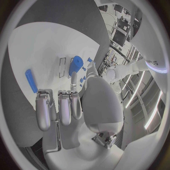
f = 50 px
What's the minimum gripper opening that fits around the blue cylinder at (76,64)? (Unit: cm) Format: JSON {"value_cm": 3.1}
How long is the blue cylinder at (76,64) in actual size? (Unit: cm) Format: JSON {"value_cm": 5.7}
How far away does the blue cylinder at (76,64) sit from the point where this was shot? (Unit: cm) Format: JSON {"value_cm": 12.8}
